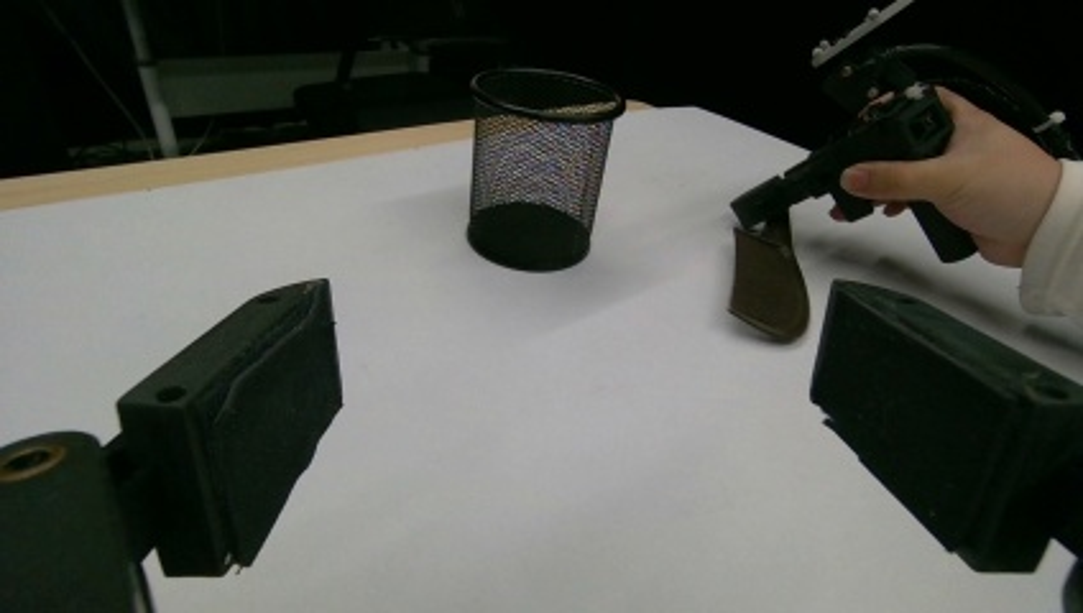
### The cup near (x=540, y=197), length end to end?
~5.0 in.

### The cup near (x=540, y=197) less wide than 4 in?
Yes.

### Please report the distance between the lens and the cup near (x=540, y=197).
~12.5 in.

